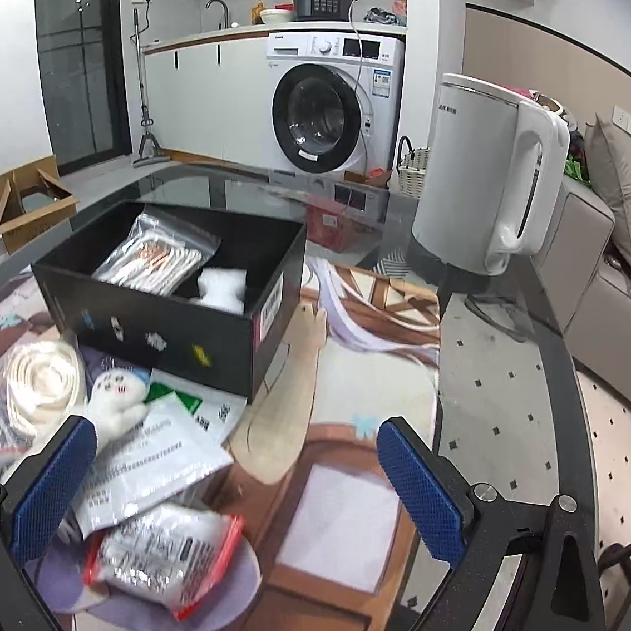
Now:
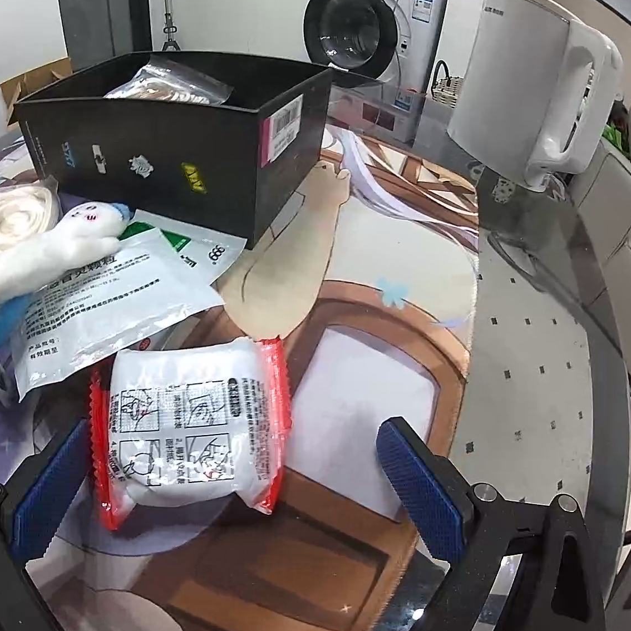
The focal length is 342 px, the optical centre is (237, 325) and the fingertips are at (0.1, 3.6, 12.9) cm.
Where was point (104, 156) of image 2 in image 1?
[121, 327]
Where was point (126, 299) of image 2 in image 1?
[158, 460]
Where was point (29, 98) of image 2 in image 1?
[45, 260]
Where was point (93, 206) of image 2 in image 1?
[120, 376]
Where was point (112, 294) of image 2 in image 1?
[146, 455]
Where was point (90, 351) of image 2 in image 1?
[135, 502]
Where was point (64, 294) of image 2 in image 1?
[107, 454]
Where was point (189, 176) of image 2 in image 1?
[198, 355]
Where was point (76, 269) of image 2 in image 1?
[117, 437]
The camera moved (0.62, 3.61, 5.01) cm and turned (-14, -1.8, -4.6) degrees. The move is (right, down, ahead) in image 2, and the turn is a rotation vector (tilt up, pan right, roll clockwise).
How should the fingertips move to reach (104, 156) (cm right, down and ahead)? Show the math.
In image 1: (121, 327)
Lens distortion: too large to triangulate
Depth by eye ≈ 16.2 cm
Right of the camera ≈ -7.4 cm
Down from the camera ≈ -9.4 cm
From the fingertips = (right, down, depth) - fingertips = (-7.4, -9.4, 16.2) - (0.1, 3.6, 12.9) = (-7.5, -13.0, 3.3) cm
Between the fingers? no
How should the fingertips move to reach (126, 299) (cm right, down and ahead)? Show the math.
In image 1: (158, 460)
Lens distortion: too large to triangulate
Depth by eye ≈ 13.1 cm
Right of the camera ≈ -4.4 cm
Down from the camera ≈ -1.1 cm
From the fingertips = (right, down, depth) - fingertips = (-4.4, -1.1, 13.1) - (0.1, 3.6, 12.9) = (-4.5, -4.7, 0.2) cm
Between the fingers? no
